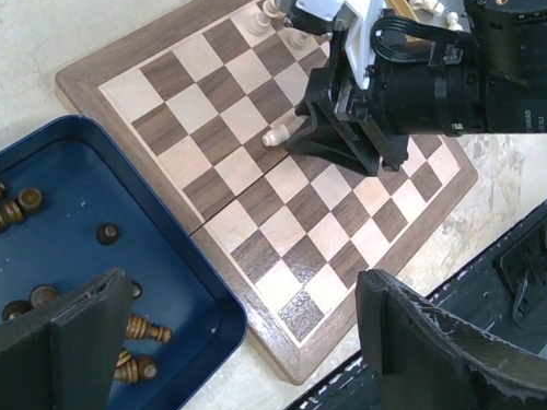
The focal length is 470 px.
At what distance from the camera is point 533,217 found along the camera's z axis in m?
0.55

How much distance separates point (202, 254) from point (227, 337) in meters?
0.06

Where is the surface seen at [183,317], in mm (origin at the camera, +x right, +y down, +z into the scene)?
(-67, 83, 348)

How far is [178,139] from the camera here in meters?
0.34

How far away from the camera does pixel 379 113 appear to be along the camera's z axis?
0.887ft

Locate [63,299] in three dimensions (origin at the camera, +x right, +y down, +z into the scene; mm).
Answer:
(-50, 22, 112)

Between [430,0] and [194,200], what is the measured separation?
35.5cm

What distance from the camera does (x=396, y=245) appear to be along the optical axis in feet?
1.39

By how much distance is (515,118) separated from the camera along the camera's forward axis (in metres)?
0.24

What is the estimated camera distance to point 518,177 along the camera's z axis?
551 millimetres

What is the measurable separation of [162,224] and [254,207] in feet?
0.24

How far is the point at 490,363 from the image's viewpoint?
0.08 meters

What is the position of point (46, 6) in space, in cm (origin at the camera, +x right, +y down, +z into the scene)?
(-16.8, -14.7, 34.3)

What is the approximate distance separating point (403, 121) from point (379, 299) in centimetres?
17.0

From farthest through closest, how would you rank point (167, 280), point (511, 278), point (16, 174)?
point (511, 278) > point (167, 280) > point (16, 174)

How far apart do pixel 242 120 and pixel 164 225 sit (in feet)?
0.34

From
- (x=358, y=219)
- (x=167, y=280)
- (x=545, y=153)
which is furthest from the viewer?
(x=545, y=153)

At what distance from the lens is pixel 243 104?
0.37m

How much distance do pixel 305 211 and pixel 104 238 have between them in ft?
0.51

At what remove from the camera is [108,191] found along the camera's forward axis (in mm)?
337

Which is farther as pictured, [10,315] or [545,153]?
[545,153]

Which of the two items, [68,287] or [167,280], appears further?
[167,280]
